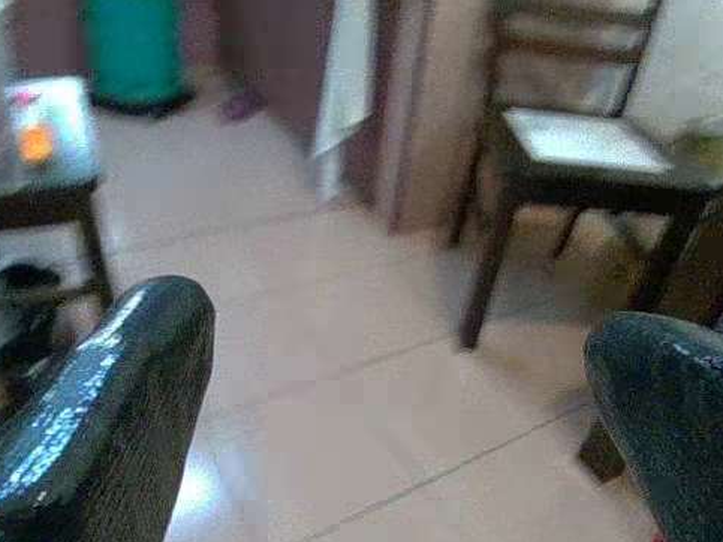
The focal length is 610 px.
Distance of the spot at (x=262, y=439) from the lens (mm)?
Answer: Approximately 1008mm.
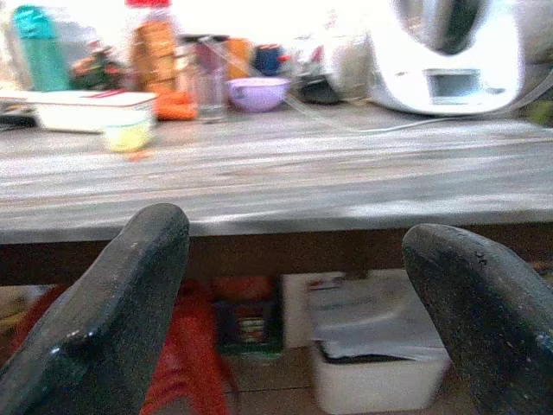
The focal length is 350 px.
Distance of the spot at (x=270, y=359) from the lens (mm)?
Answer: Approximately 1031mm.
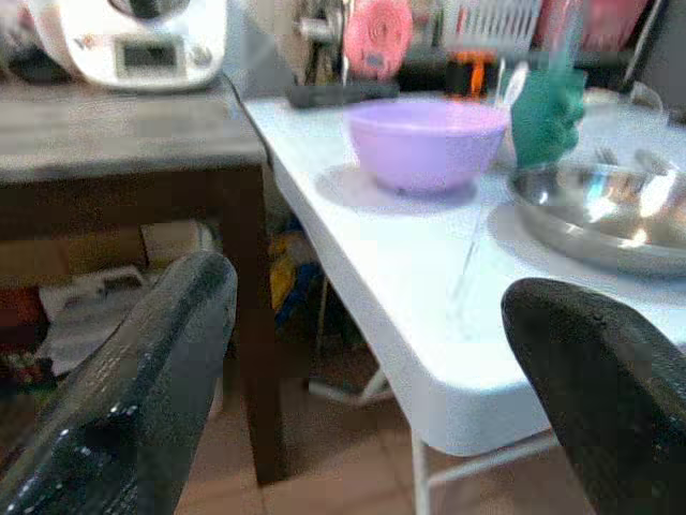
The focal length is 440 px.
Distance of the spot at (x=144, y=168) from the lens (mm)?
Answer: Approximately 494mm.
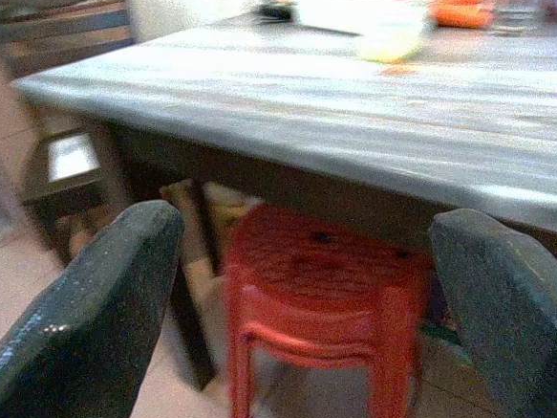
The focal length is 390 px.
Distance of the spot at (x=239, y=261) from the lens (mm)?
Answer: Approximately 554mm.
